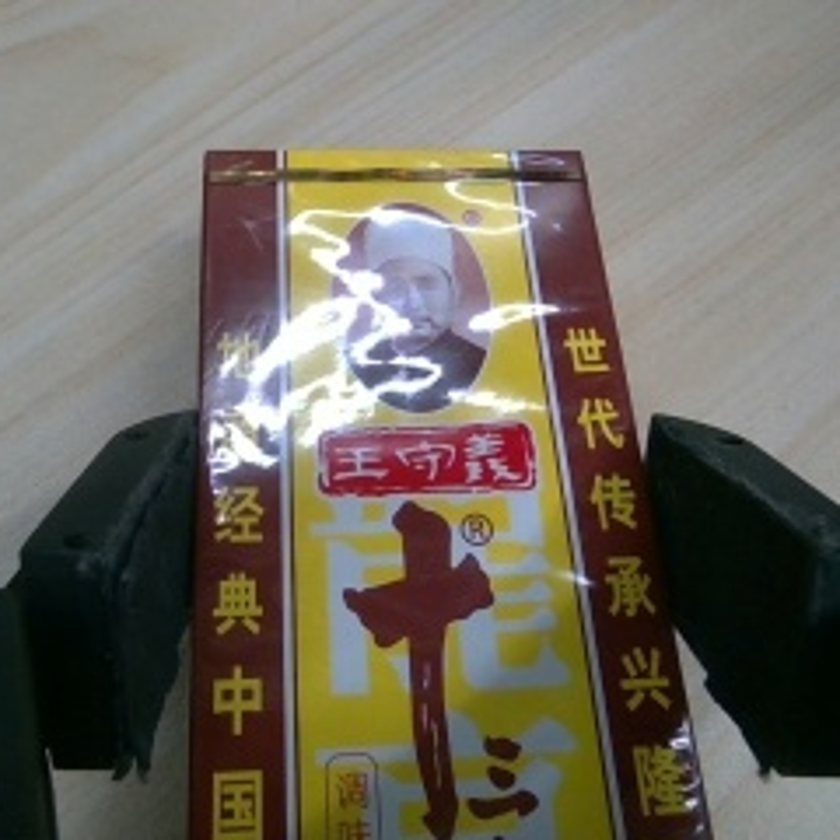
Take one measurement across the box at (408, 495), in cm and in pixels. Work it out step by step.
Real size ≈ 5.0 cm
Opposite edges: (201, 495), (645, 495)
Apparent size = 645 - 201 = 444 px
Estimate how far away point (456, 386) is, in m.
0.090
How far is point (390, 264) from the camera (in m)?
0.095
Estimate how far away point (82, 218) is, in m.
0.138
